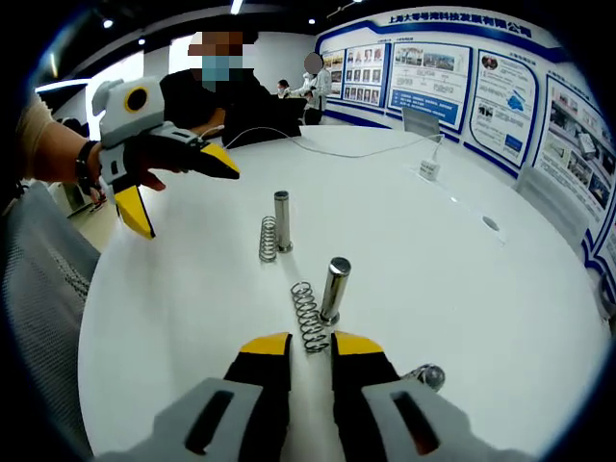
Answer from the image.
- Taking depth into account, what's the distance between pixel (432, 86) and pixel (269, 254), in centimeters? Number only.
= 257.3
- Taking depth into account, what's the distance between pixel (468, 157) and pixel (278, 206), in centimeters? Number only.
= 224.2
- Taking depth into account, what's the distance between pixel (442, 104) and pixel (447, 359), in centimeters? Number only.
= 246.1
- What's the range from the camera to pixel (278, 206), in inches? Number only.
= 6.1
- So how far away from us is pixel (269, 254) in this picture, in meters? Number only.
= 0.182
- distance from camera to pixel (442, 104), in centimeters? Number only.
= 150.3
